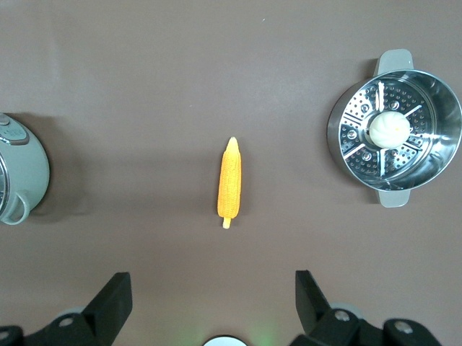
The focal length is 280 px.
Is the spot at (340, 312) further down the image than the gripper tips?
Yes

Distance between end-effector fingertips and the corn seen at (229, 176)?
Approximately 0.446 meters

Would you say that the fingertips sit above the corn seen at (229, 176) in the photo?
No

